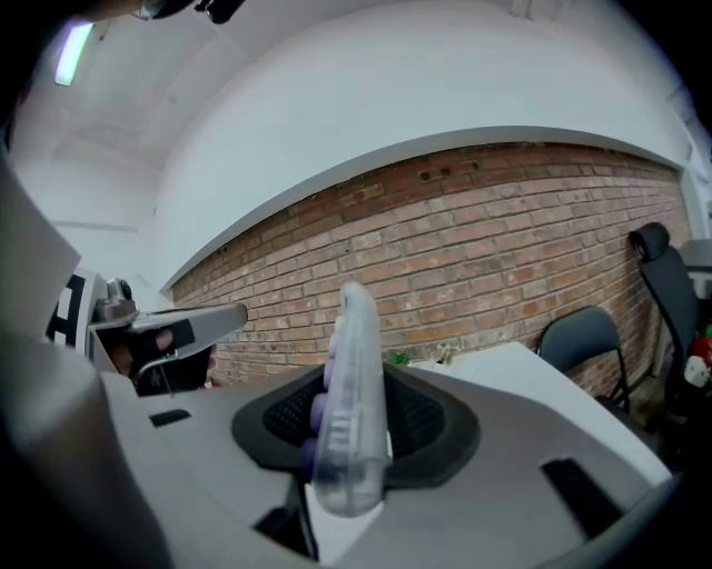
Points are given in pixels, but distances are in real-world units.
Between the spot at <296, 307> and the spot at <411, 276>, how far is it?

Approximately 0.461 meters.

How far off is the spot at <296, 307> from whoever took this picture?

Looks like 0.664 meters.

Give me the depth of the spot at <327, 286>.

Around 0.614 meters.

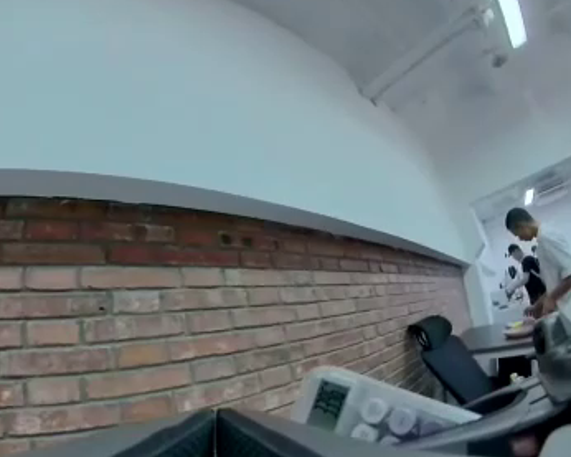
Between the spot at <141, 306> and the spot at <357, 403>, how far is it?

Approximately 0.468 meters.

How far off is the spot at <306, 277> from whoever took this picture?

Looks like 0.834 meters.

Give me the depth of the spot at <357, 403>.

Around 0.149 meters.

